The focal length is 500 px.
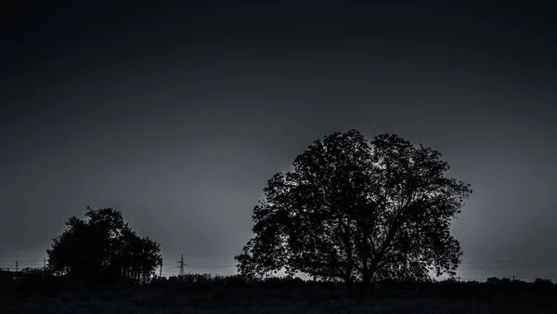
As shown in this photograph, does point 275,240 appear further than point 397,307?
Yes

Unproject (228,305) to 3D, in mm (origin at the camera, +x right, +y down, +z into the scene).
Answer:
(-3437, 10247, 34875)

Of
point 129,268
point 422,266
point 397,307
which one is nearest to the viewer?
point 397,307

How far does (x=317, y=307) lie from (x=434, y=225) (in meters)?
10.8

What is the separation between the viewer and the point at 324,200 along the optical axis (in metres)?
36.3

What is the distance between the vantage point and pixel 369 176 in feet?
118

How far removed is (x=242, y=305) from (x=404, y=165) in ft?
49.4

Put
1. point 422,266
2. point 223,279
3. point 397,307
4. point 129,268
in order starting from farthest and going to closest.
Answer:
point 129,268
point 223,279
point 422,266
point 397,307

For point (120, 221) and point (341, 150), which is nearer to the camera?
point (341, 150)

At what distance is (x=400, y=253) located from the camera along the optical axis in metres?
34.9

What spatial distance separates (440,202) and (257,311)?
16301 millimetres

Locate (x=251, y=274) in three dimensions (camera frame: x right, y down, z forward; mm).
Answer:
(-2016, 8644, 37094)

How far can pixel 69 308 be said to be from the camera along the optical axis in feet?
92.6

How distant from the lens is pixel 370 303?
1239 inches

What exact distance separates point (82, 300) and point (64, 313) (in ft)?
45.0

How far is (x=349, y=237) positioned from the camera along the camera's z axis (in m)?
36.0

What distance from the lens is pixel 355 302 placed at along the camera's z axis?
105 ft

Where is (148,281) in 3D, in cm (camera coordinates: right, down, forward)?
(-1551, 1484, 6034)

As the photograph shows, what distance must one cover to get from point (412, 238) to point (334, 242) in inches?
214

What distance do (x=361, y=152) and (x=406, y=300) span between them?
10.7 m

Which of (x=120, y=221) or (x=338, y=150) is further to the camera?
(x=120, y=221)

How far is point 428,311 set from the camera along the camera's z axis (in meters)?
25.7

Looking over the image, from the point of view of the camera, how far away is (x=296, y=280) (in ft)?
199
